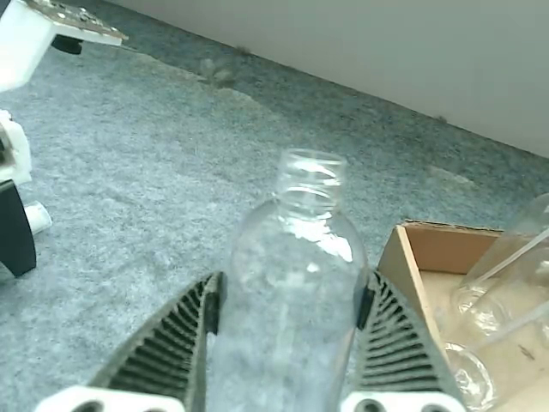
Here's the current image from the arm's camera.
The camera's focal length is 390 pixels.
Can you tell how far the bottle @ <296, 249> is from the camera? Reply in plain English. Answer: From the viewpoint of this photo, the bottle @ <296, 249> is 4.4 inches away.
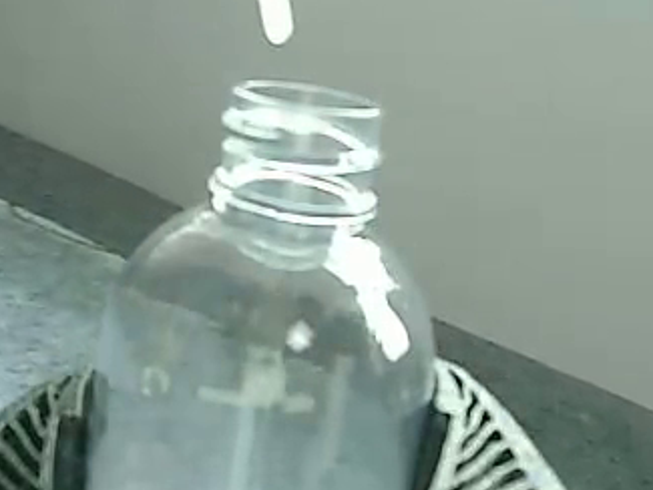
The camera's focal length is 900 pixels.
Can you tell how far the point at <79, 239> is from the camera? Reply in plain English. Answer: From the viewpoint of this photo, the point at <79, 239> is 19.9 inches away.
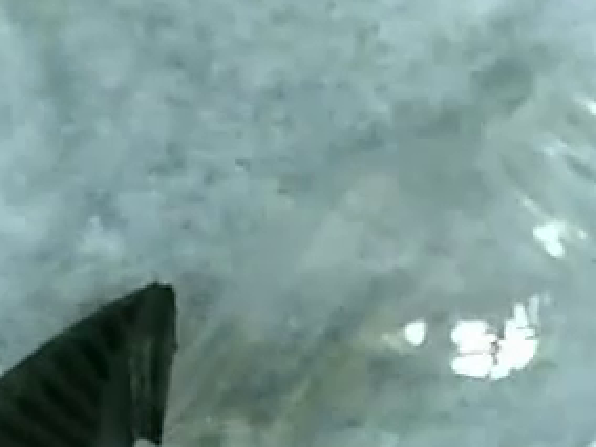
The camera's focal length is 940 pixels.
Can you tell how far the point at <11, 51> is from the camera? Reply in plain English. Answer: From the viewpoint of this photo, the point at <11, 51> is 3.8 inches away.
